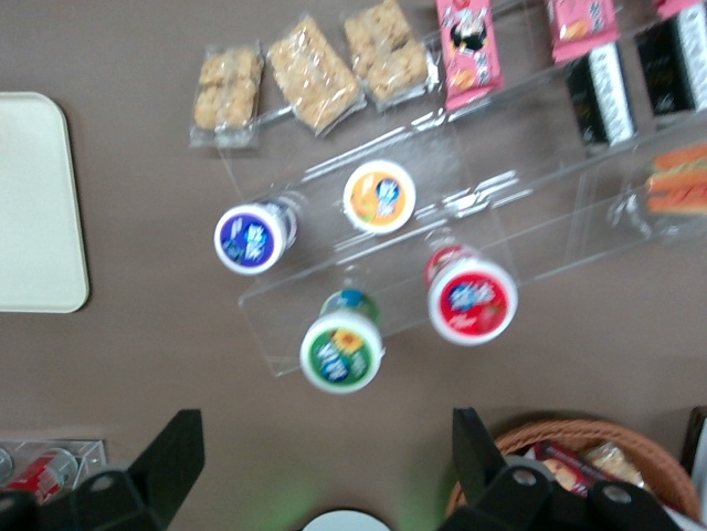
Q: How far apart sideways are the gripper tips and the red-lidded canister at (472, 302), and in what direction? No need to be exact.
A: right by 3 inches
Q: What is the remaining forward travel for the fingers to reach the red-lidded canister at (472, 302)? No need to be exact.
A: 5 inches
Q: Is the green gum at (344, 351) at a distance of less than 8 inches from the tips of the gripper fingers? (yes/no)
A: yes
